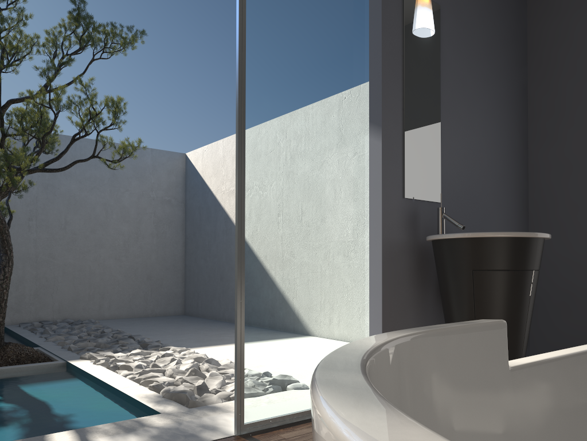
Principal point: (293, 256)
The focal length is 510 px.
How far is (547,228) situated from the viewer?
12.5ft

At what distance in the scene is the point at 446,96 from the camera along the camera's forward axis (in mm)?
3302

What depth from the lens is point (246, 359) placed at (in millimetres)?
2461

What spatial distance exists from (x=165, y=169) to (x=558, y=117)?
6.24 meters

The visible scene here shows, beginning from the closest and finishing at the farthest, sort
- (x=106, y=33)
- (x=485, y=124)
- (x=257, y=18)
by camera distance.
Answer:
(x=257, y=18), (x=485, y=124), (x=106, y=33)

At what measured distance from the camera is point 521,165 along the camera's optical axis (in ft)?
12.7

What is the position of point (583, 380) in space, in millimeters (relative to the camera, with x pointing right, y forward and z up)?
(527, 922, -223)

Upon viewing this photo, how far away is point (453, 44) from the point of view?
3358 millimetres

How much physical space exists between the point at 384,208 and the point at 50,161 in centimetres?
275

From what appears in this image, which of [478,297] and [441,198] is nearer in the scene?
[478,297]

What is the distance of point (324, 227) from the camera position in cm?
279

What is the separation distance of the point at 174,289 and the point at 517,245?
267 inches

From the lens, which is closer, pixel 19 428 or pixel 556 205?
pixel 19 428

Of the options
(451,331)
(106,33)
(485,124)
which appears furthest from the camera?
(106,33)

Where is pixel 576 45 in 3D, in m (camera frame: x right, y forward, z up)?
(2.05, 3.67, 1.53)

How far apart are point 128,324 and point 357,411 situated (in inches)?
287

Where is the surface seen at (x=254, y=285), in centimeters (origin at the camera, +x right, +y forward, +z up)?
(-19, 250, -14)

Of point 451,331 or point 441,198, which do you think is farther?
point 441,198

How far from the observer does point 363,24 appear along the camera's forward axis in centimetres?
300

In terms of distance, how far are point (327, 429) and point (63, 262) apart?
794 cm

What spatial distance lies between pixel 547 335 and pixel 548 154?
1.36 meters

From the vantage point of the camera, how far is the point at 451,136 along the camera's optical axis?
333cm

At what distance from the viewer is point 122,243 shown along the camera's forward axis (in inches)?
315
